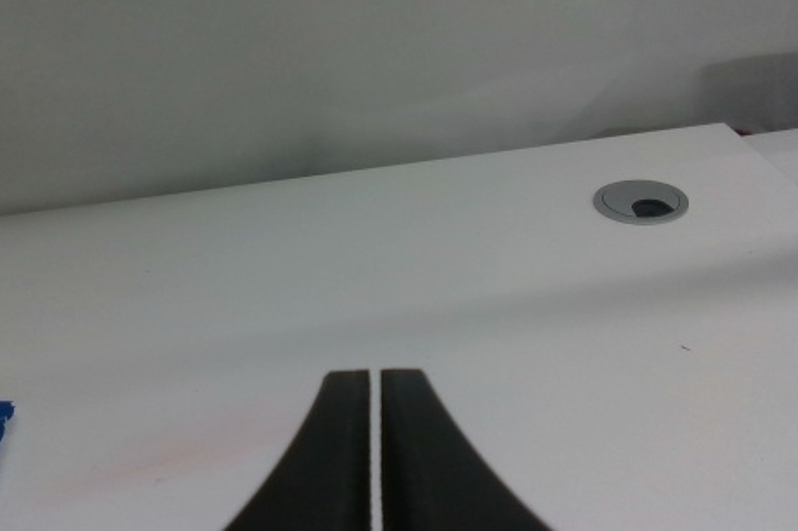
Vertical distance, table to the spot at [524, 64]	5.5 cm
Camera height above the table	25.1 cm
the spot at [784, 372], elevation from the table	0.0 cm
